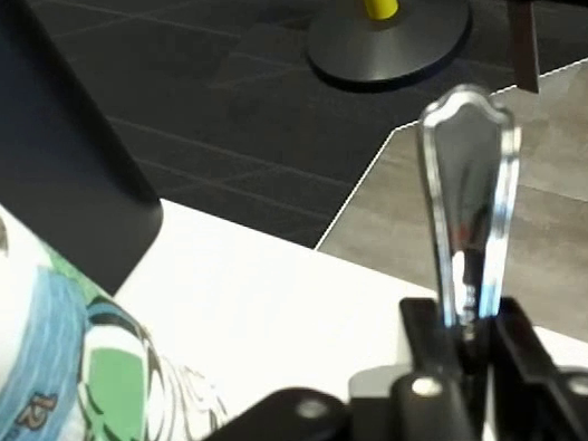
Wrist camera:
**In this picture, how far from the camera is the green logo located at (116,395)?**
The camera is separated from the green logo located at (116,395) by 0.7 ft.

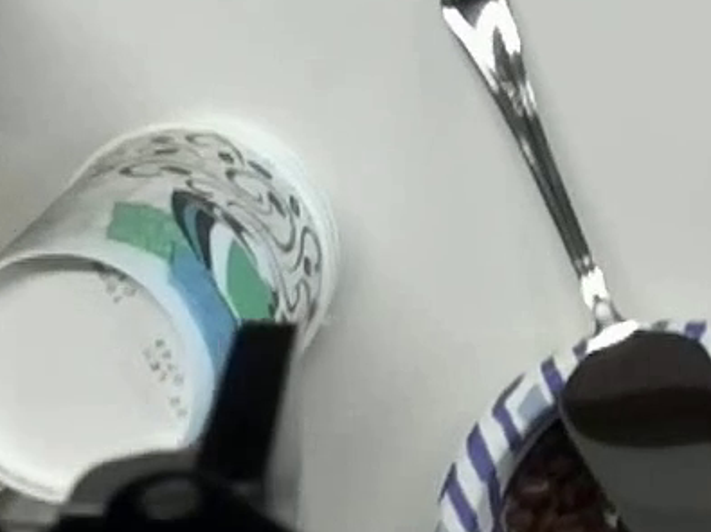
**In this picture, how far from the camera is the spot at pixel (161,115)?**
The camera is separated from the spot at pixel (161,115) by 1.4 ft.

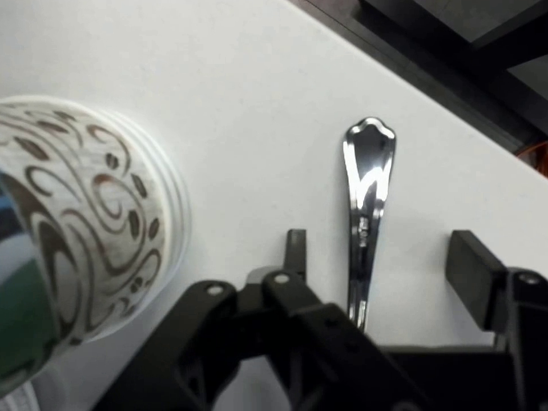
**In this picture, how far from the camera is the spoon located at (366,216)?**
The camera is separated from the spoon located at (366,216) by 0.5 ft.

